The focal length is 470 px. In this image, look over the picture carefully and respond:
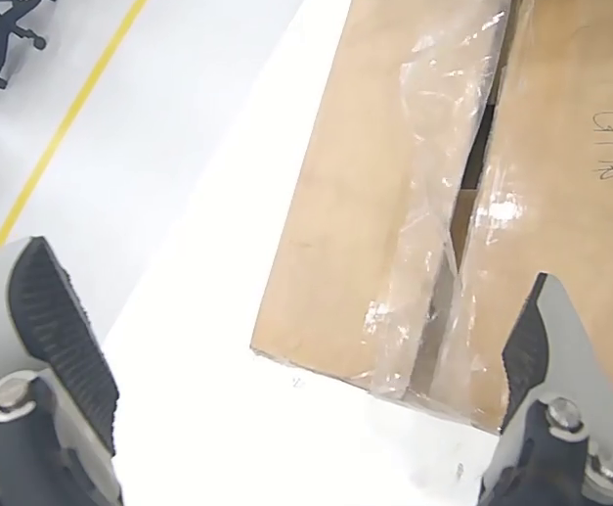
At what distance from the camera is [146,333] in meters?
0.578

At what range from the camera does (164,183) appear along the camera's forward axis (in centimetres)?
166.2

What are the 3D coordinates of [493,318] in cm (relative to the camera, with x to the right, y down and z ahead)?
(9.2, 3.2, 23.1)

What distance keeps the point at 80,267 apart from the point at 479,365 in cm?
180.7

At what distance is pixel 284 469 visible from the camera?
440 millimetres

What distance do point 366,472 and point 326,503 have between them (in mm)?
48

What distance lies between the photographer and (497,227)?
0.244 meters

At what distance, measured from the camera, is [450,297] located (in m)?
0.244

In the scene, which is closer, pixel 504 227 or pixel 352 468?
pixel 504 227

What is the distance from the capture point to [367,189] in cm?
29.0

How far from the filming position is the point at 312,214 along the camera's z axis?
1.005 feet

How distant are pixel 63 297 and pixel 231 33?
72.55 inches

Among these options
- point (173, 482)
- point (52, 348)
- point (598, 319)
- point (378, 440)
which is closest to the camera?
point (52, 348)

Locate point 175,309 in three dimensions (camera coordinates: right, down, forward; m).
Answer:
(-0.159, 0.069, 0.566)

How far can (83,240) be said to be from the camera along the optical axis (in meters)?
1.808

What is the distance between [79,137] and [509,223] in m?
2.180

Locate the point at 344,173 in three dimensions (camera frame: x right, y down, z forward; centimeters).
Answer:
(2.5, -5.1, 30.3)

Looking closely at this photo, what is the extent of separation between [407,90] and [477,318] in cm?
15.1

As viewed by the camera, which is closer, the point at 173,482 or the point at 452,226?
the point at 452,226

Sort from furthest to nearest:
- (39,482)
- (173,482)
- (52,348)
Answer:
1. (173,482)
2. (52,348)
3. (39,482)

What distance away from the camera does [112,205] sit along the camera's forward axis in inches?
70.05

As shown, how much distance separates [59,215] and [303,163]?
1.926 m
